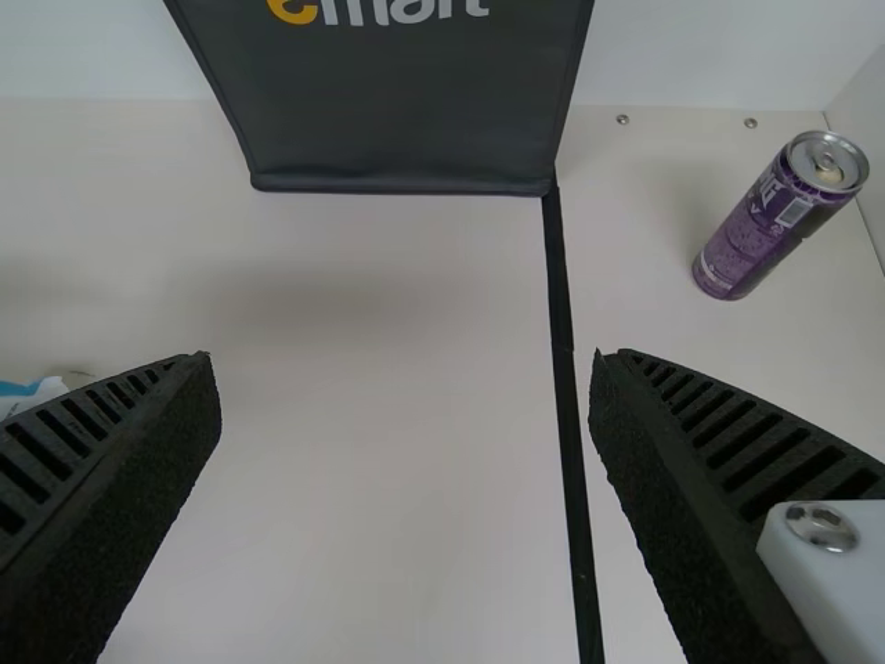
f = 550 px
Estimate the purple can at column 777, row 216's real width, not how big it looks in the image. Answer in cm. Digits only. Answer: 5.3
What is the real-world size of the purple can at column 777, row 216 at its longest? Answer in cm. Digits only. Answer: 15.9
The black strip at column 563, row 360 and the purple can at column 777, row 216: distance? Answer in cm. Digits only. Answer: 19.3
